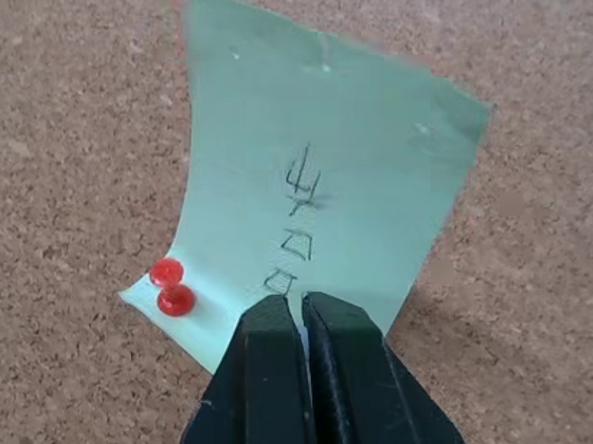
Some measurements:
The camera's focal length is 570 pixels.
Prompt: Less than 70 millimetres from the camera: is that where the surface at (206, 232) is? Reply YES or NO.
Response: NO

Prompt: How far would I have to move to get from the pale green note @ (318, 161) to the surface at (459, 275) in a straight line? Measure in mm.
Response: 50 millimetres

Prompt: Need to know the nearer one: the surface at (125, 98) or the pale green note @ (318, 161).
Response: the pale green note @ (318, 161)

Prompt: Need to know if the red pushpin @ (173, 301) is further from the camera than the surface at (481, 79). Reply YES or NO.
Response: NO

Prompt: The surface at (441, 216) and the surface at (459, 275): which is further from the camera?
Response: the surface at (459, 275)

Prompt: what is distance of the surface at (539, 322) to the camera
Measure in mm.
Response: 126 millimetres

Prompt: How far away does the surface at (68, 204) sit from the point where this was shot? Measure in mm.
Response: 132 millimetres

